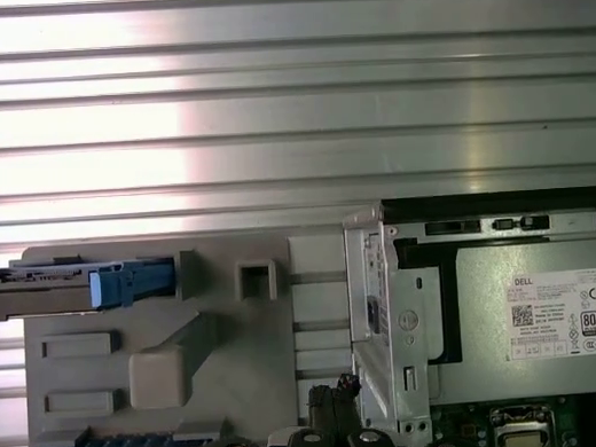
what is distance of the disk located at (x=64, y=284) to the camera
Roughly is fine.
22 centimeters.
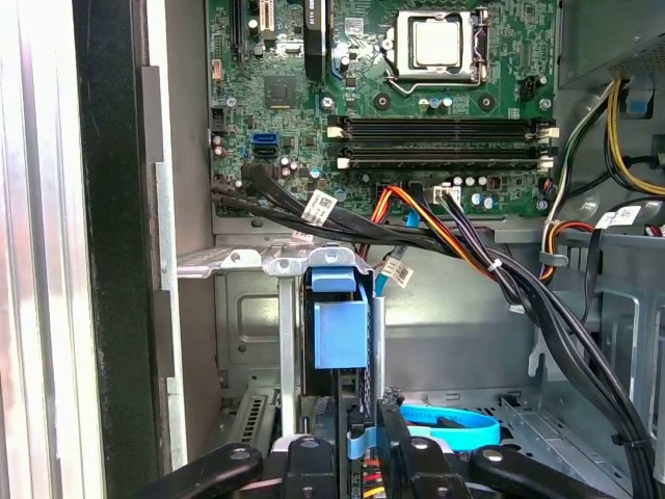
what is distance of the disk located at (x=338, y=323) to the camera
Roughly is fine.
16 centimeters.
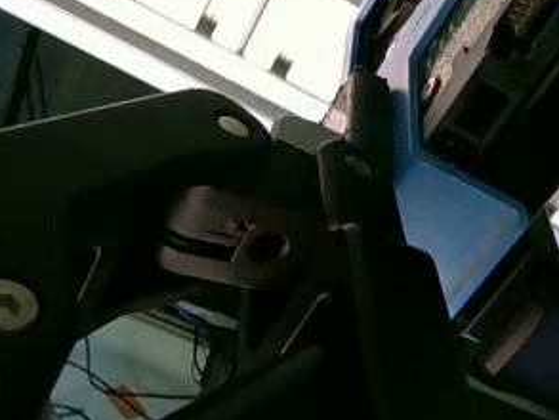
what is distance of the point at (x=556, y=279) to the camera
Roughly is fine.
12 centimeters.
